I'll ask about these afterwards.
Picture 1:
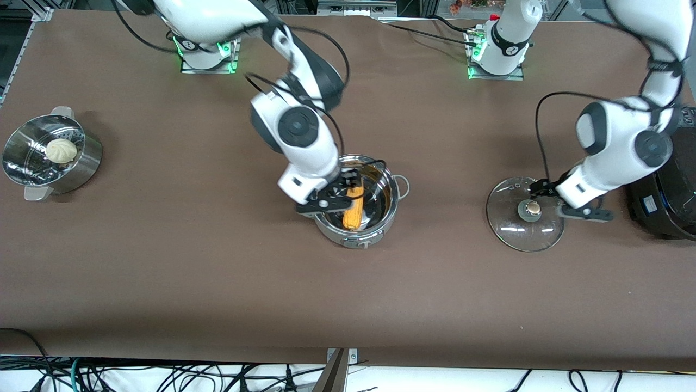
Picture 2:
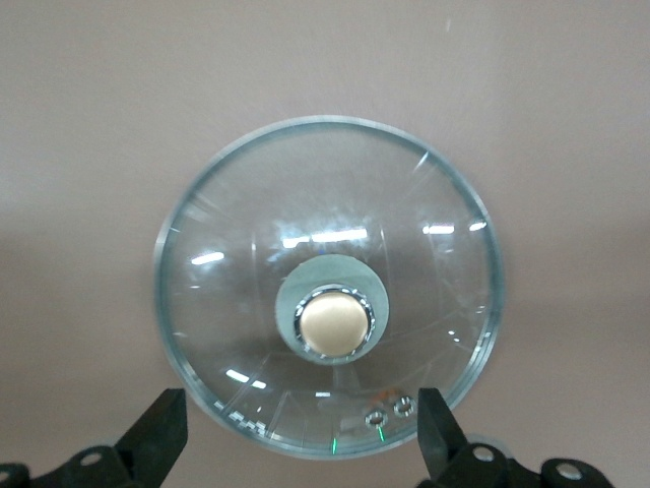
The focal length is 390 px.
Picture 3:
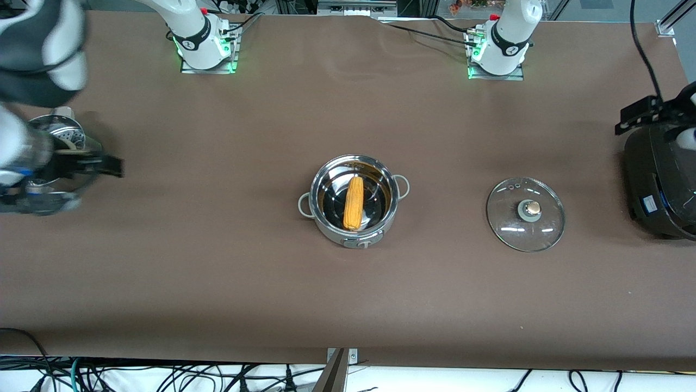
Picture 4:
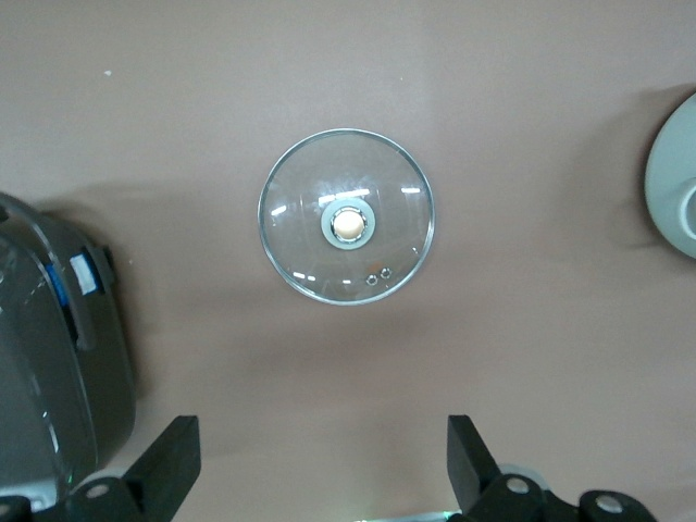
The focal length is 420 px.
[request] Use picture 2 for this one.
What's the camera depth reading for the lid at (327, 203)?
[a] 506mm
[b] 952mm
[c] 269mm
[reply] [c] 269mm
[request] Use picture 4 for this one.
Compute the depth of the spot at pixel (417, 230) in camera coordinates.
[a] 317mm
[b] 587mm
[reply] [b] 587mm
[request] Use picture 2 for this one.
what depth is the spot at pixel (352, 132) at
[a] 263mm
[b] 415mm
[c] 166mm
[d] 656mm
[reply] [a] 263mm
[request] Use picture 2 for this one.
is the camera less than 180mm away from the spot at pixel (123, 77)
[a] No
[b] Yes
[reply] [a] No
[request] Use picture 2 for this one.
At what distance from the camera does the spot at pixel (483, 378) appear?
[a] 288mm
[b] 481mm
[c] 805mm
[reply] [a] 288mm
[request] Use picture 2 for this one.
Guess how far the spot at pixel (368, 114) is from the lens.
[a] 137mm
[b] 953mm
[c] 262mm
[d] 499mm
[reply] [c] 262mm
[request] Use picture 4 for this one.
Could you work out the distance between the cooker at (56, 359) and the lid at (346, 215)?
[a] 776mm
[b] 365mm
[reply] [b] 365mm
